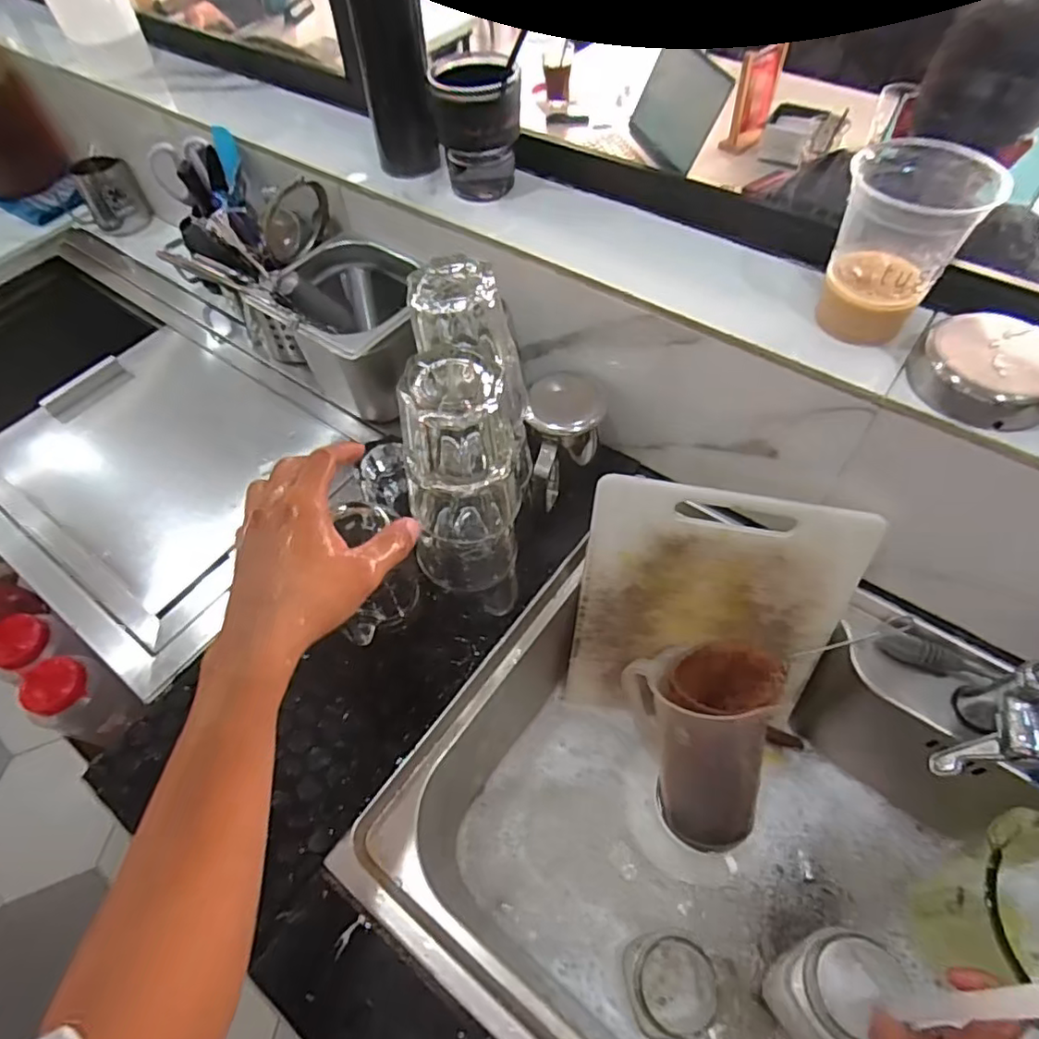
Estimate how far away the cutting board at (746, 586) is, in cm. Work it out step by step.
Endpoints: (593, 500), (880, 544)
True size ≈ 29.8 cm
Size in the image = sqrt((880 - 593)^2 + (544 - 500)^2) = 290 px
Focal length ≈ 610 px
Depth = focal length * true size / size in the image = 610 * 29.8 / 290 = 62.7 cm
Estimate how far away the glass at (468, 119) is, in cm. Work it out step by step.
Endpoints: (474, 53), (474, 202)
True size ≈ 15.4 cm
Size in the image = 202 - 53 = 149 px
Depth = focal length * true size / size in the image = 610 * 15.4 / 149 = 63.0 cm
